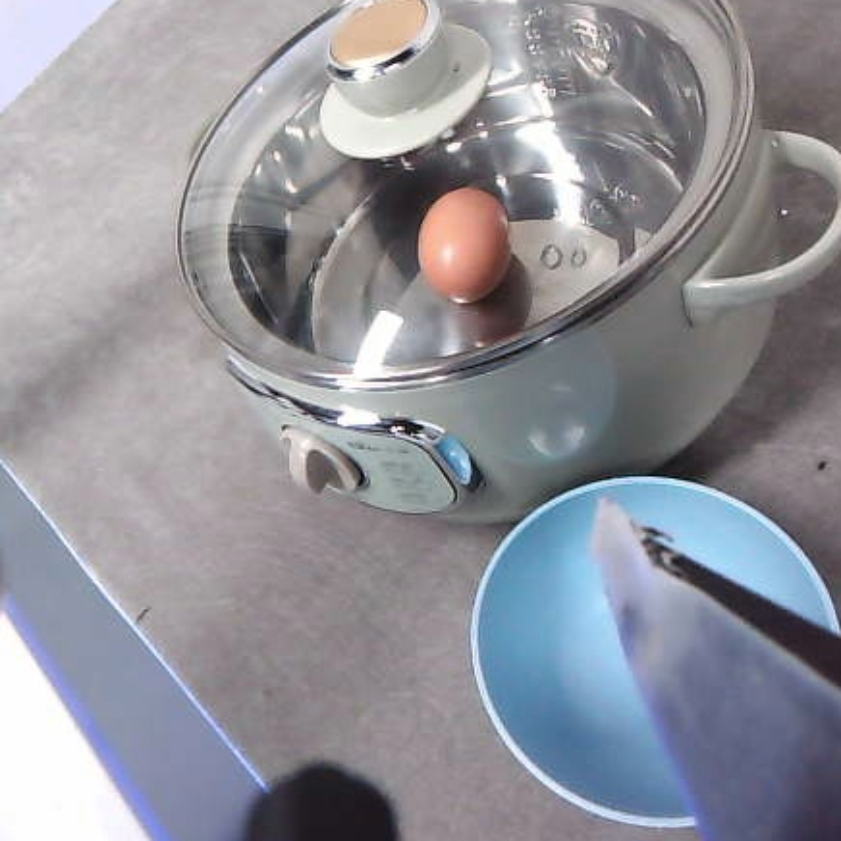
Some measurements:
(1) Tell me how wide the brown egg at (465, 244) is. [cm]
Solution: Close to 4.0 cm.
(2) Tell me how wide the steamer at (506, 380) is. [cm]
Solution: Close to 22.6 cm.
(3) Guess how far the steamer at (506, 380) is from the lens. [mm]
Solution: The camera is 296 mm from the steamer at (506, 380).
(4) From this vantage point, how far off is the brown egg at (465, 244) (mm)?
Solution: Depth: 381 mm.
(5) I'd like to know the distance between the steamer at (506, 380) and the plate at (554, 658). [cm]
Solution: I get 12.4 cm.
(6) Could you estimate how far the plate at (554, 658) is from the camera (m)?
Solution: I'd estimate 0.345 m.
